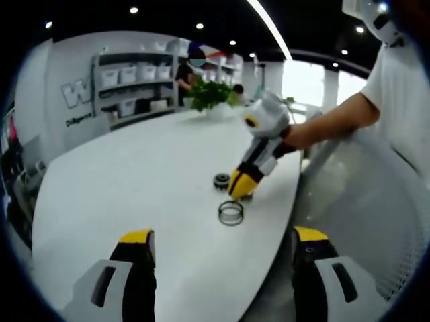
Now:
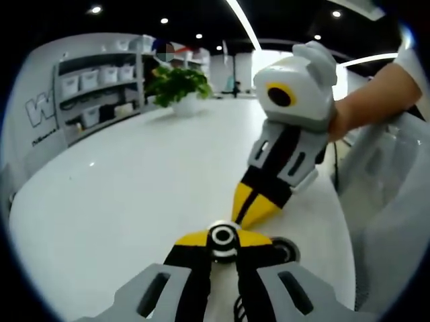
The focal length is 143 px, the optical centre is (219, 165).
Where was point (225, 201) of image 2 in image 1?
[229, 170]
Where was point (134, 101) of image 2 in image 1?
[168, 98]
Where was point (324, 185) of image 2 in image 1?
[292, 174]
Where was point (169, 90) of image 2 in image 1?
[204, 99]
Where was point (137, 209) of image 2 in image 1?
[183, 169]
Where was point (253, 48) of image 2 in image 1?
[284, 58]
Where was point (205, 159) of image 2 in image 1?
[224, 151]
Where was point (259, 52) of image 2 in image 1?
[290, 63]
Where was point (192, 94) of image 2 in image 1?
[222, 103]
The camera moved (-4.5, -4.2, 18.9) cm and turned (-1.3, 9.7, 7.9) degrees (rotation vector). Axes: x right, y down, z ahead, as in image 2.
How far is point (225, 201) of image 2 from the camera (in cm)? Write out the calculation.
Match in image 1: (229, 170)
Lens distortion: small
With the camera's turn undone = (229, 170) rotated by (1.3, -9.7, -7.9) degrees = (205, 167)
Shift in y = 167 − 201 = -34 px
Pixels from centre = 167 − 165 = 2 px
Depth = (focal length × move down − pixels from centre × move ahead) ÷ shift = (143 × (-4.2) − 2 × 18.9) ÷ (-34) = (-600.6 − 37.8) ÷ (-34) = -638.4 ÷ (-34) = 18.8 cm
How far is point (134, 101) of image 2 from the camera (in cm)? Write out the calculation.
Match in image 1: (168, 98)
Lens distortion: too large to triangulate
Depth by eye ≈ 225.1 cm
